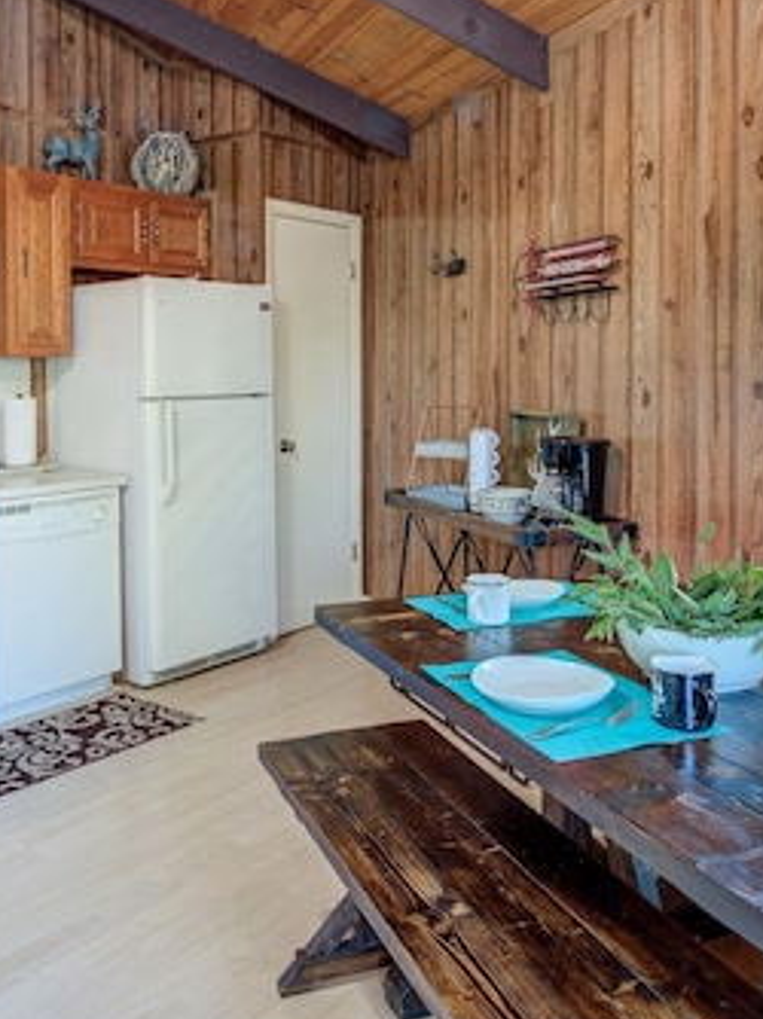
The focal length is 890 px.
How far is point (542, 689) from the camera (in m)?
1.538
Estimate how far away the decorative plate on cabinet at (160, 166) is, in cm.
416.8
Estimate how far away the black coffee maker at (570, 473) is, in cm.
319.1
